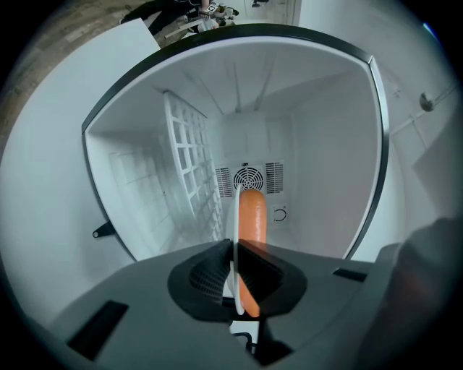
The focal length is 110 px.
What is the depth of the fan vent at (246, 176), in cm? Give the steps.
Real span ≈ 8.1 cm
Opposite edges: (234, 176), (263, 178)
Apparent span = √((263 − 234)² + (178 − 176)²) = 29 px
Depth = focal length × real span ÷ apparent span = 110 × 8.1 ÷ 29 = 30.7 cm
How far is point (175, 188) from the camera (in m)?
0.310
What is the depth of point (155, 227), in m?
0.244
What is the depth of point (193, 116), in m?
0.173
